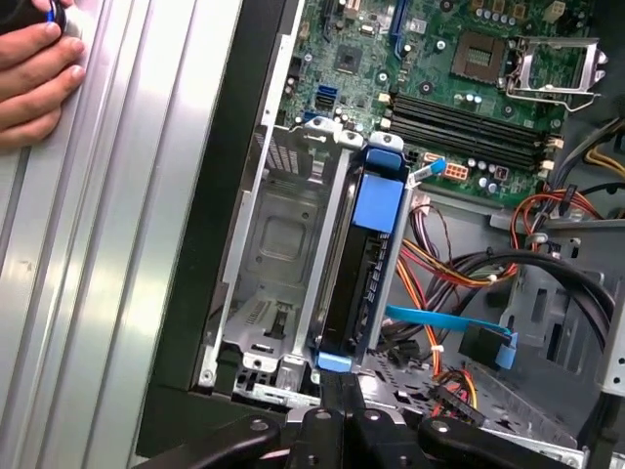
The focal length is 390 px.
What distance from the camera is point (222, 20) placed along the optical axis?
1.142ft

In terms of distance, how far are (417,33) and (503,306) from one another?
0.253 m

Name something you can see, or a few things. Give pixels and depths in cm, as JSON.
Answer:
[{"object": "disk", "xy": [376, 207], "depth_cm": 19.4}]

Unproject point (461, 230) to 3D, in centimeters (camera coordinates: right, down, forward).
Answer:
(13.4, -0.9, 34.8)

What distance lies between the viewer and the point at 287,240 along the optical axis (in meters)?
0.348

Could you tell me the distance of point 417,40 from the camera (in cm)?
33.4

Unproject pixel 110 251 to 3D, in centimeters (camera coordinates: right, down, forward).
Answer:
(-18.4, 1.1, 35.0)

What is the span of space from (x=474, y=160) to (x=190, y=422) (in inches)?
11.23

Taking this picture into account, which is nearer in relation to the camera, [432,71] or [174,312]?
[174,312]

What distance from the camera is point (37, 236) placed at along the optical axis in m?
0.347

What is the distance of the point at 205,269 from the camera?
0.579 feet

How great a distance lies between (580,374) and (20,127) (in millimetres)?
464

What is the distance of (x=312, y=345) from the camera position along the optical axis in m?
0.202

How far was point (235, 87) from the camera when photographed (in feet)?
0.576

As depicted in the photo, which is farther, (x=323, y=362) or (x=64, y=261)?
(x=64, y=261)

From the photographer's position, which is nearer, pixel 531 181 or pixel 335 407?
pixel 335 407

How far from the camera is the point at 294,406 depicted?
18.1 centimetres

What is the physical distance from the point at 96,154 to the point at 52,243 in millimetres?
90
